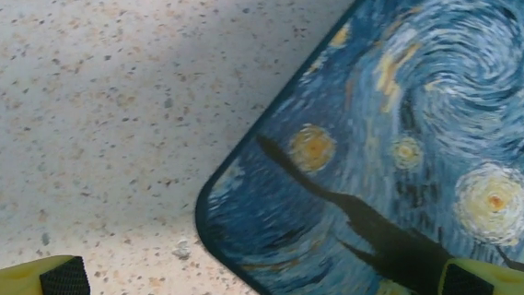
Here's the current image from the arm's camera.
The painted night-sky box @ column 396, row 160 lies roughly 0.05 m from the fingertips.
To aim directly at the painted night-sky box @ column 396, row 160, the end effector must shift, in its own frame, up.
